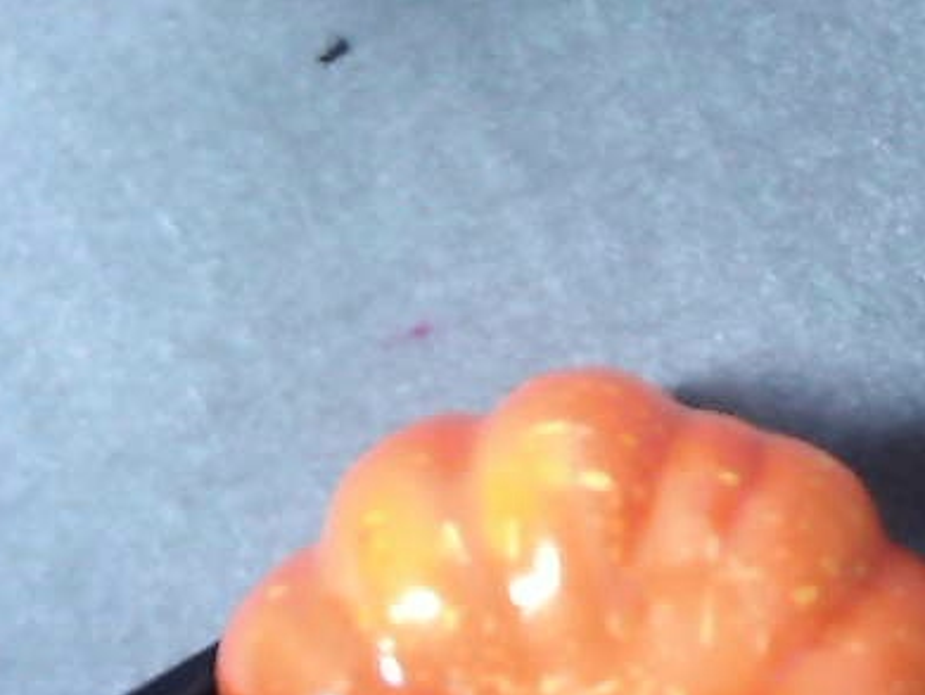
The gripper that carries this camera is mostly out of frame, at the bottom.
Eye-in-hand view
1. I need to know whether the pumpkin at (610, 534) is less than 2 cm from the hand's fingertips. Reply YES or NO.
NO
